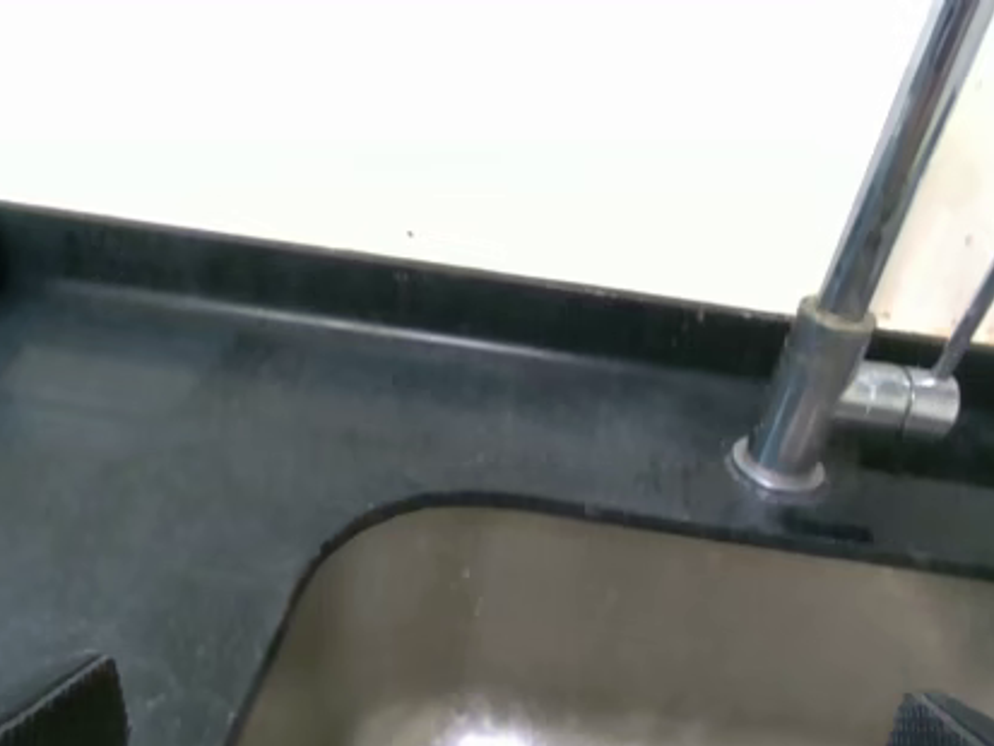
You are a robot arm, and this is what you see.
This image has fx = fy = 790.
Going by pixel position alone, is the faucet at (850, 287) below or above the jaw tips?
Above
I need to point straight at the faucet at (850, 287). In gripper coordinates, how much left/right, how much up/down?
Right: 6.1 in / down: 1.5 in
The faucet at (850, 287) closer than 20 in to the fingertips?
Yes
